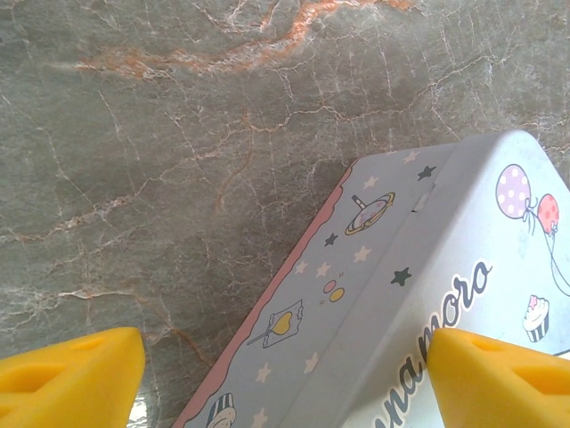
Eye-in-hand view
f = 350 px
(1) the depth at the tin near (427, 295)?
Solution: 0.091m
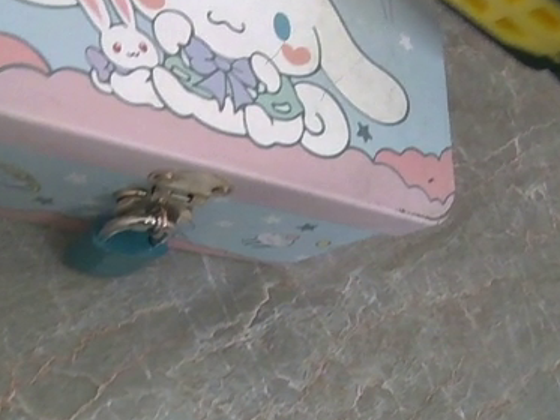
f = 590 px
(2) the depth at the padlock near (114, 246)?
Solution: 0.169m
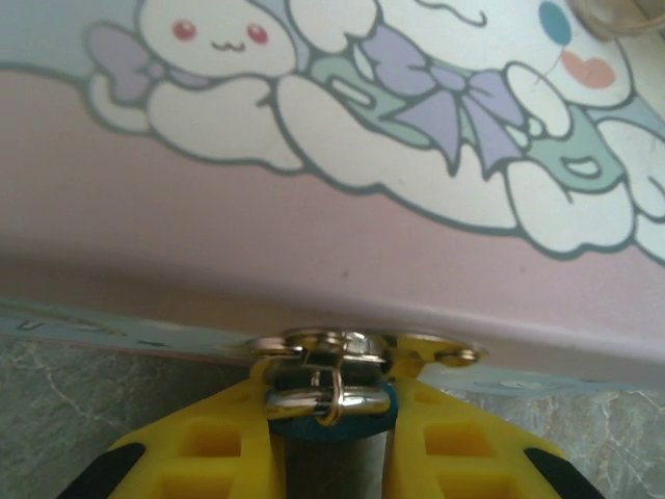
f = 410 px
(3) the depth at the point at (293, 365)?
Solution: 0.063m
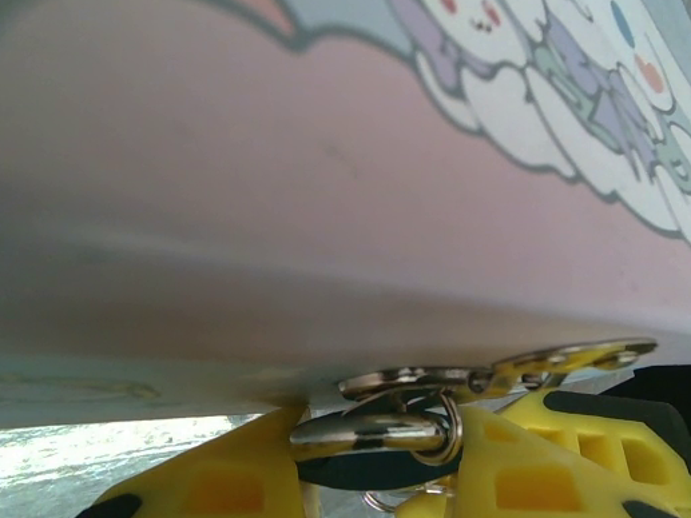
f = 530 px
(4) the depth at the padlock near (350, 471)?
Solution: 0.071m
